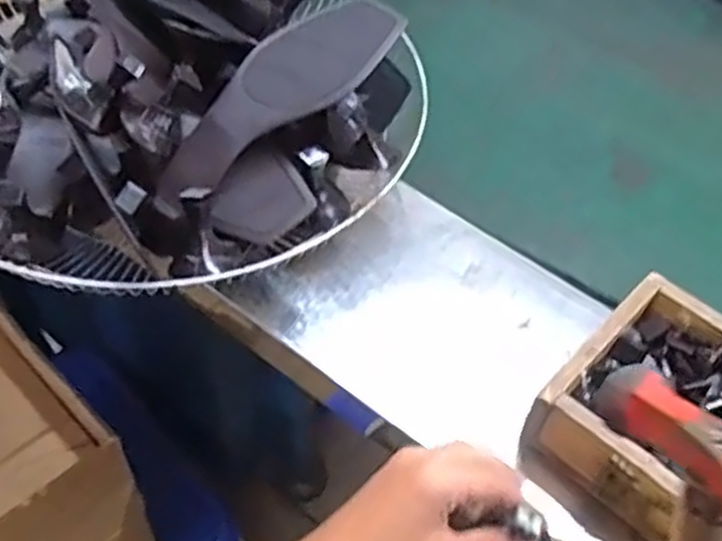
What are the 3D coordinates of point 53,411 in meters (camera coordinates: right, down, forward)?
(-0.306, 0.141, 0.787)

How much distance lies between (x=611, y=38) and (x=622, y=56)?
35 mm

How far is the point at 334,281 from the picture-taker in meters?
0.632

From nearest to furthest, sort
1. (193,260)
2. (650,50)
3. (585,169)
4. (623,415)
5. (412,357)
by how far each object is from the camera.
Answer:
(623,415), (193,260), (412,357), (585,169), (650,50)

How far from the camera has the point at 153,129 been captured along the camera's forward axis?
579 mm

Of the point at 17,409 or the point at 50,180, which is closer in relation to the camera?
the point at 50,180

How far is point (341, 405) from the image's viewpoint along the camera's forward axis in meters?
1.147

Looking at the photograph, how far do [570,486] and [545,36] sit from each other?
0.544 metres

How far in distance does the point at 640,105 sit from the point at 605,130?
5.8 centimetres

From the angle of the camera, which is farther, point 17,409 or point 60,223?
point 17,409

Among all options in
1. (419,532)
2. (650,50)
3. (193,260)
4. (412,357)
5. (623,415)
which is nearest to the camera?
(623,415)

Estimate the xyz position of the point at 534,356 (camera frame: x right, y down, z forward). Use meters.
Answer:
(0.133, 0.066, 0.598)

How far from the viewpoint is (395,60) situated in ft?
2.099

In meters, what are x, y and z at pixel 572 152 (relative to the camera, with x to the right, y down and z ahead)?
(0.211, -0.118, 0.780)

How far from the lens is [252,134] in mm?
564

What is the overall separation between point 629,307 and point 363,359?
7.83 inches

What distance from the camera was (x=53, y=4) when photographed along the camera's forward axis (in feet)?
2.608

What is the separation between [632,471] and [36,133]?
1.657 feet

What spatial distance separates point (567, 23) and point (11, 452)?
75.6 centimetres

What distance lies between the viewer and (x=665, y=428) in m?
0.332

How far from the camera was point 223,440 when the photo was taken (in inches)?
43.75

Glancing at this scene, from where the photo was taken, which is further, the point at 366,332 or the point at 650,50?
the point at 650,50

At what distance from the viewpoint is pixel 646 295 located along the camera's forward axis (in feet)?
1.857
